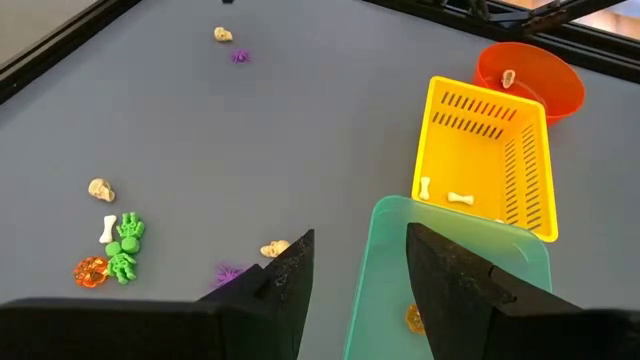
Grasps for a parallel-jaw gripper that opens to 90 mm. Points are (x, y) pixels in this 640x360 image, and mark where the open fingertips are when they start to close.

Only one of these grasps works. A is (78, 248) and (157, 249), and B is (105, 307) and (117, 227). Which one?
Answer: A

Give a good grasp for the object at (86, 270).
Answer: [[66, 258], [155, 257]]

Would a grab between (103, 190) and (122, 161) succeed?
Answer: No

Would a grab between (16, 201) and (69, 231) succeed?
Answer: No

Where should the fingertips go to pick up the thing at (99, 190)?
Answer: [[85, 206], [123, 183]]

